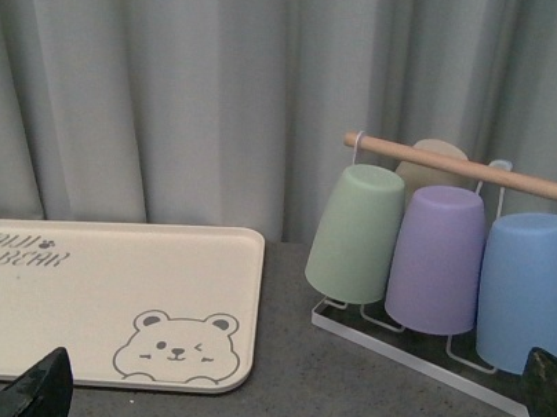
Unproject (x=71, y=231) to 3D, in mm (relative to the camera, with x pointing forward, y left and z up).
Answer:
(689, 267, -30)

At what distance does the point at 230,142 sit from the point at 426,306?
298 millimetres

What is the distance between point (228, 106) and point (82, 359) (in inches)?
11.96

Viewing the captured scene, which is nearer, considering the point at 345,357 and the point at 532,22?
the point at 345,357

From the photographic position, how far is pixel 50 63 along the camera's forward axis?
22.80 inches

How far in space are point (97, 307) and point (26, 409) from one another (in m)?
0.51

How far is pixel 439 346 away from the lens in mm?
507

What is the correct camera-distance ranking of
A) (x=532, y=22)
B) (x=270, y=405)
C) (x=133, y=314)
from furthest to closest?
(x=532, y=22), (x=133, y=314), (x=270, y=405)

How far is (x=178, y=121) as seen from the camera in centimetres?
62.9

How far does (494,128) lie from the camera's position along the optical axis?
2.205 ft

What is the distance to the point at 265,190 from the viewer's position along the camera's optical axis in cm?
67.2

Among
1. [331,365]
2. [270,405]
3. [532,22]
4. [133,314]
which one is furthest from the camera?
[532,22]

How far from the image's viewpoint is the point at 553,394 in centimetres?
9.3

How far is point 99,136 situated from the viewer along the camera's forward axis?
62.5 cm

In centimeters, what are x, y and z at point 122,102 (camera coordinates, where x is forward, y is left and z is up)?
(61.1, 17.6, 11.9)

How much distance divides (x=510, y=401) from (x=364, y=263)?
162mm

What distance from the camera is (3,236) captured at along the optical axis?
2.223 feet

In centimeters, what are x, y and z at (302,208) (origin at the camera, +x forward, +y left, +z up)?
(69.4, -2.9, -0.1)

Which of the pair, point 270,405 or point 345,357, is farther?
point 345,357

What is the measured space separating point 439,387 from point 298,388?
0.12 meters

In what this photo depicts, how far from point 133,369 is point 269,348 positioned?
0.13m

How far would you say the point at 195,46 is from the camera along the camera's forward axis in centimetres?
57.8

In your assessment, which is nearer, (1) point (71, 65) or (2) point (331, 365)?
(2) point (331, 365)
